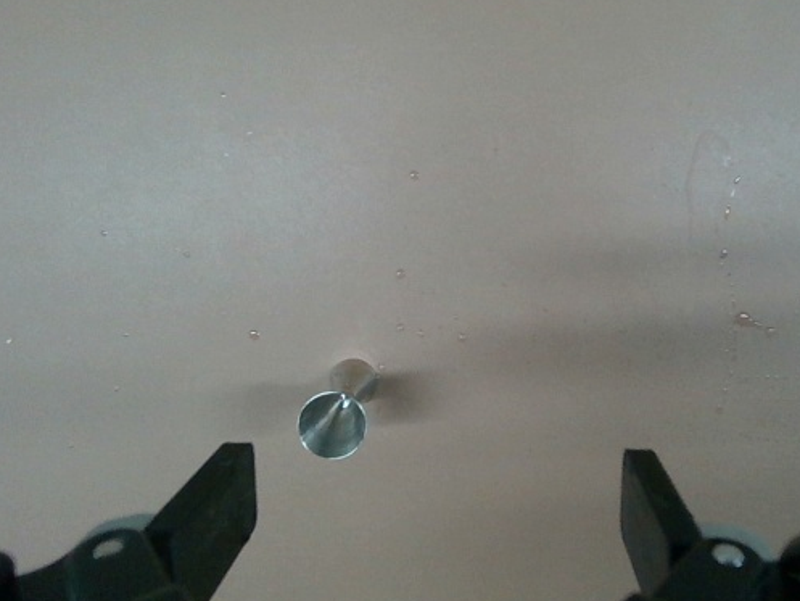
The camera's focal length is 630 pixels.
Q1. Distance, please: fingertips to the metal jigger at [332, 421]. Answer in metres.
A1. Around 0.292 metres

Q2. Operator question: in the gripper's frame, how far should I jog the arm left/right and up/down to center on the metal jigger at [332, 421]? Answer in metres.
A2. Left: 0.092 metres, down: 0.085 metres

